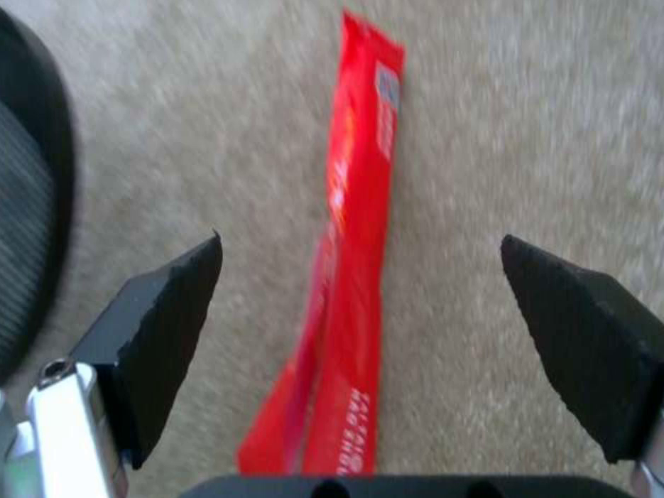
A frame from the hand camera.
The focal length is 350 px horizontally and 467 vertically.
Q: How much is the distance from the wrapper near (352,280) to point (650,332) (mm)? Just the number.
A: 110
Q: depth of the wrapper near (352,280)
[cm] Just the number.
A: 16.6
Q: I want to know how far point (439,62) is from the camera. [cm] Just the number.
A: 22.0
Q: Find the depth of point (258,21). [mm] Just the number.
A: 264
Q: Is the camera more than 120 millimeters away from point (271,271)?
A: yes
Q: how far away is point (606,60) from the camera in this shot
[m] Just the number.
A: 0.197
